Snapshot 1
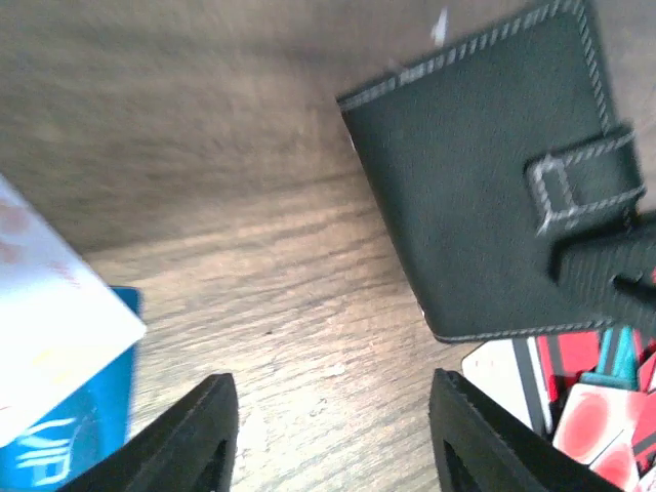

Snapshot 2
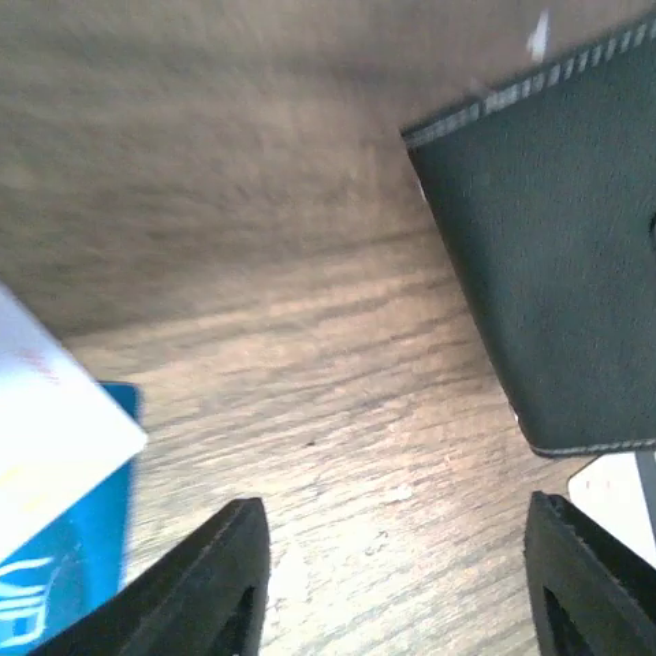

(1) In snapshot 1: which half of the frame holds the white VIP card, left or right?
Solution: left
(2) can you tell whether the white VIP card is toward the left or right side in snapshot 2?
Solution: left
